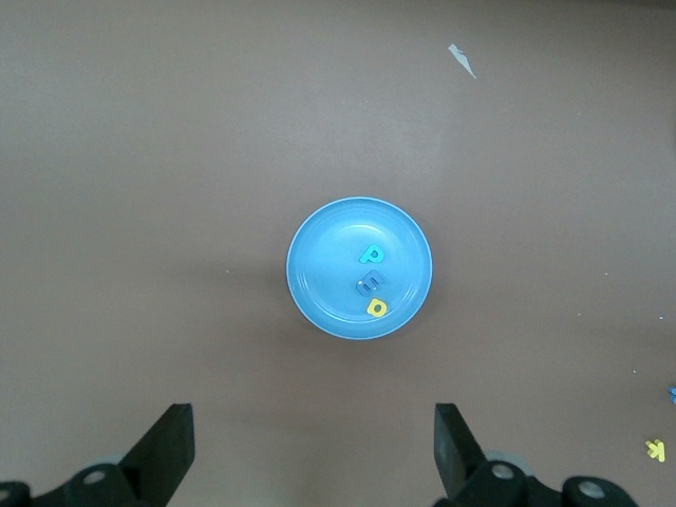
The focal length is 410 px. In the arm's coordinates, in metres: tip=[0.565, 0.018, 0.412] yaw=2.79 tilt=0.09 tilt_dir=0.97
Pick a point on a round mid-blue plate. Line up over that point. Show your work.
Round mid-blue plate: at (360, 256)
Going straight down, the gripper lands at: (340, 249)
Error right in the image ~ 0.027 m
Error up in the image ~ -0.009 m
Image right, in the arm's axes = (cos(yaw), sin(yaw)) = (cos(2.79), sin(2.79)) = (-0.939, 0.344)
Image up, in the arm's axes = (-sin(yaw), cos(yaw)) = (-0.344, -0.939)
Move = error right * image right + error up * image up = 0.027 * (-0.939, 0.344) + (-0.009) * (-0.344, -0.939) = (-0.022, 0.018) m
New position = tip + move = (0.565, 0.018) + (-0.022, 0.018) = (0.543, 0.036) m
Distance to move = sqrt((-0.022)**2 + 0.018**2) = 0.028 m
Lined up before moving (within 0.02 m)? 0.028 >= 0.02, so no
